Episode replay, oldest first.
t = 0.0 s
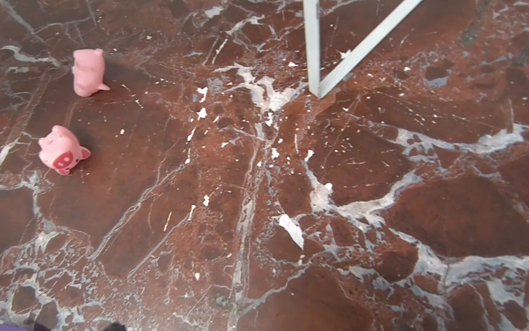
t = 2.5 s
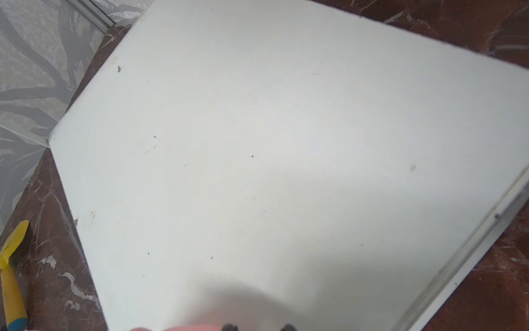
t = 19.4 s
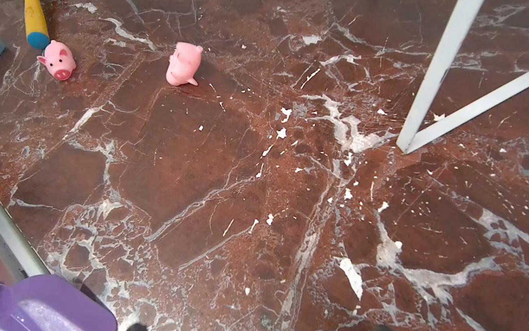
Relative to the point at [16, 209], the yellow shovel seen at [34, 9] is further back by 5.0 inches.
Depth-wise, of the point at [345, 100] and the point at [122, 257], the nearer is the point at [122, 257].
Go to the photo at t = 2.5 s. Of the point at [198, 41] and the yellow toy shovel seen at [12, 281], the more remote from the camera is the yellow toy shovel seen at [12, 281].
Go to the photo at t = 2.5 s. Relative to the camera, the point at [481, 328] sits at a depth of 8.4 inches.
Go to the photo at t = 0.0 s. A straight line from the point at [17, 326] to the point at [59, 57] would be 10.8 inches long.
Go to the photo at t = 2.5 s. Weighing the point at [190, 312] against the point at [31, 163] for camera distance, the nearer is the point at [190, 312].
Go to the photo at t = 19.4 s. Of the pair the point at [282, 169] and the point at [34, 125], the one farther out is the point at [34, 125].
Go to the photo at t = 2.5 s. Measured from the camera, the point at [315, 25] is 6.4 inches away.
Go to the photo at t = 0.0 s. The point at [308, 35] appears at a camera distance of 8.1 inches.
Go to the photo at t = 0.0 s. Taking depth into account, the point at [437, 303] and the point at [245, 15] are 11.6 inches apart.
